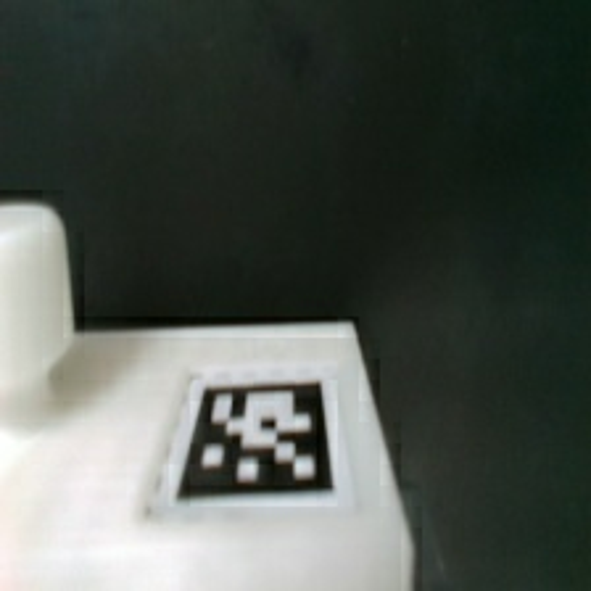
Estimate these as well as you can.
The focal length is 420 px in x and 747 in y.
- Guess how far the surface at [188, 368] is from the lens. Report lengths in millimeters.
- around 74 mm
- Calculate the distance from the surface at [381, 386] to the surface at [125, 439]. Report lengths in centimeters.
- around 6.2 cm
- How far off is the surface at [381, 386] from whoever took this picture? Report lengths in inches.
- around 4.1 in
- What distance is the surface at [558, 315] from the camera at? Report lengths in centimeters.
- around 10.4 cm
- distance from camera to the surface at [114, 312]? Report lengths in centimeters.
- around 9.4 cm
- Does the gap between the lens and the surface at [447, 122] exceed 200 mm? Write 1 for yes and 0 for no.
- 0
